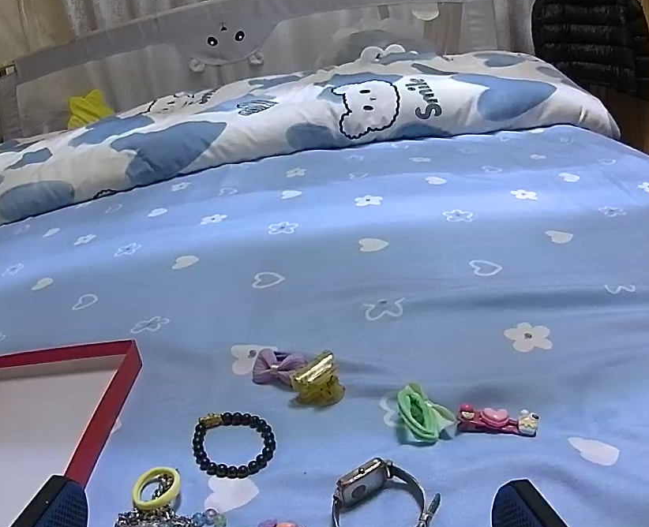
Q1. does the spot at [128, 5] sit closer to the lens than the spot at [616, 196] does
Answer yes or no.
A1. No

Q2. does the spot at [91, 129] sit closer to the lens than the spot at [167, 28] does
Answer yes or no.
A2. Yes

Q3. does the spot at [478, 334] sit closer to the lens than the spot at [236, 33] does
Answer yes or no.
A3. Yes

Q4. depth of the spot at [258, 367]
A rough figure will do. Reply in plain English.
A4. About 0.39 meters.

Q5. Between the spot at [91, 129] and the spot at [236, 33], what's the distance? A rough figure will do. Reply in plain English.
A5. About 0.64 meters apart.

